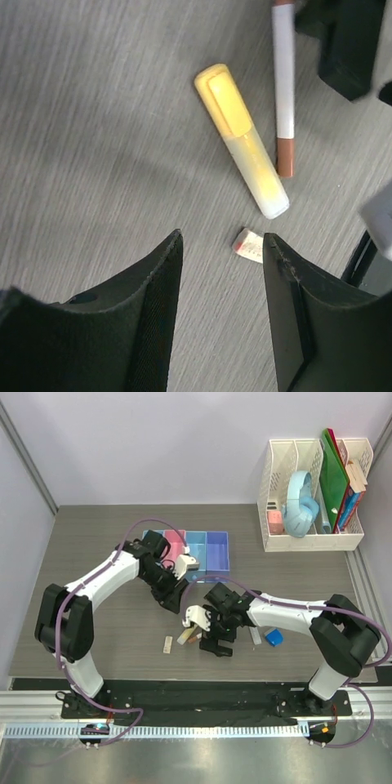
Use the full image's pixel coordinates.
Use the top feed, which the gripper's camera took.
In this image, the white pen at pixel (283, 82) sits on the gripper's right.
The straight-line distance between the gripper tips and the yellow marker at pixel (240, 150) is 8.6 centimetres.
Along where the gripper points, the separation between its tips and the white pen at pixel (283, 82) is 12.4 centimetres.
